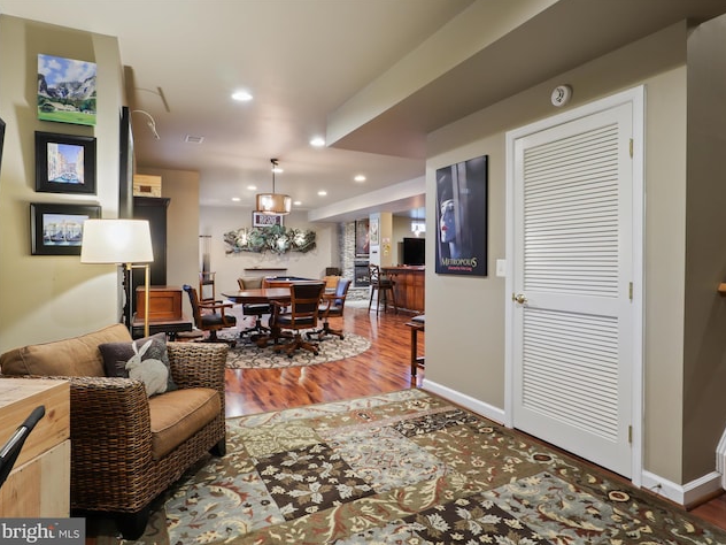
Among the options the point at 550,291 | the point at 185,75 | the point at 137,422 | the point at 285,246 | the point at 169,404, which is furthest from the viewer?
the point at 285,246

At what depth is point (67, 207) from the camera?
254cm

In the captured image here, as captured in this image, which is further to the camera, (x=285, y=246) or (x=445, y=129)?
(x=285, y=246)

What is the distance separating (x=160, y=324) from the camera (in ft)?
12.8

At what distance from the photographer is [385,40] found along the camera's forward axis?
2.73m

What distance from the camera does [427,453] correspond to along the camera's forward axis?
2.52 meters

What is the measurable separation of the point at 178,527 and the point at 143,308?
2.98m

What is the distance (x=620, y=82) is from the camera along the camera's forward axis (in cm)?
224

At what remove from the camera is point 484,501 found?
79.1 inches

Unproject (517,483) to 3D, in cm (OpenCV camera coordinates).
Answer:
(82, 112, 217)

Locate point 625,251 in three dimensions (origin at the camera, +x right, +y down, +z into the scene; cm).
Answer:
(143, -12, 222)

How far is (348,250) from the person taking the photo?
1241 centimetres

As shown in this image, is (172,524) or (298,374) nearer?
(172,524)

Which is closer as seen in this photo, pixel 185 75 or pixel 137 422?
pixel 137 422

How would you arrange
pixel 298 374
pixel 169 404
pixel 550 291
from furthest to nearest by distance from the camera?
1. pixel 298 374
2. pixel 550 291
3. pixel 169 404

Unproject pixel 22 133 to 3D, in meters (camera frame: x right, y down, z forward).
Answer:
(-2.06, -0.84, 2.46)

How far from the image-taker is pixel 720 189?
2.11m

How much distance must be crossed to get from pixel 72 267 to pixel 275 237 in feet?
30.2

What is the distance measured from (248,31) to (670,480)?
11.4ft

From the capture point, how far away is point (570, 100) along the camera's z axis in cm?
251

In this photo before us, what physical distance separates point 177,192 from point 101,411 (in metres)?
5.62

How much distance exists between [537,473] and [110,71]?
11.8 ft

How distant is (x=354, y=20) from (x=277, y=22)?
474 mm
